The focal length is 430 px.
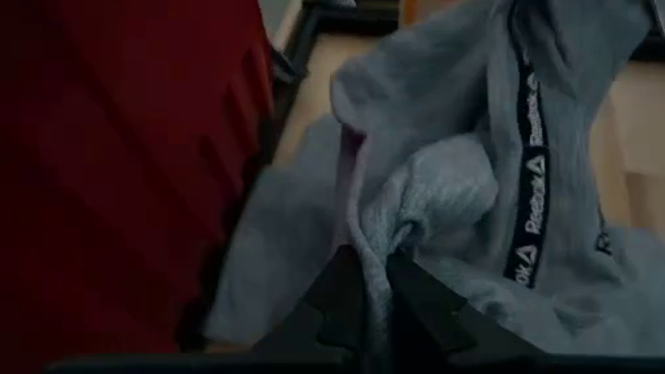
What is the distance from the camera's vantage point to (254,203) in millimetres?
282

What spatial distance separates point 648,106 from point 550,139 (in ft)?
0.80

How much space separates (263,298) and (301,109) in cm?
16.6

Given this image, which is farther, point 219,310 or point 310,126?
point 310,126

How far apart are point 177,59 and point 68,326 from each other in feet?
0.39

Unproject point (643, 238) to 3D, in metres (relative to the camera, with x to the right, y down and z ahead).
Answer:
(0.189, 0.031, 0.252)

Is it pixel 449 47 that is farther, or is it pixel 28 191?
pixel 449 47

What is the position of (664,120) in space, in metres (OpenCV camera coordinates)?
(0.251, -0.050, 0.315)

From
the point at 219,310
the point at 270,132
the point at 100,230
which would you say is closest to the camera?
the point at 100,230

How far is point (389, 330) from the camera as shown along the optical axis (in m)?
0.09

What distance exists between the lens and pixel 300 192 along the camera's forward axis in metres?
0.28

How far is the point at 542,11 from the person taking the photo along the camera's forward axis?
0.16m

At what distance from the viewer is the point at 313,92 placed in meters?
0.36

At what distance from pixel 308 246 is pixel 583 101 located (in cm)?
16.6

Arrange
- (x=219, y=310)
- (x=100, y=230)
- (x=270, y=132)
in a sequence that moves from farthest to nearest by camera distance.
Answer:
(x=270, y=132) → (x=219, y=310) → (x=100, y=230)

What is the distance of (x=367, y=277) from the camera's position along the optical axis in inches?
3.48

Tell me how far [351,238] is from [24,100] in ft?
0.34

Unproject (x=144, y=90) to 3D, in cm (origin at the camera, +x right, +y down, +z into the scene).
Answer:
(-7.6, -3.9, 17.2)

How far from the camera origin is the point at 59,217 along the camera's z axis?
5.62 inches

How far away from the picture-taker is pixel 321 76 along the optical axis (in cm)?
37.0

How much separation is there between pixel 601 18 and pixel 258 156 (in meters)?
0.21

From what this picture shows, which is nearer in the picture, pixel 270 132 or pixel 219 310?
pixel 219 310

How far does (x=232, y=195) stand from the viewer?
0.889 feet
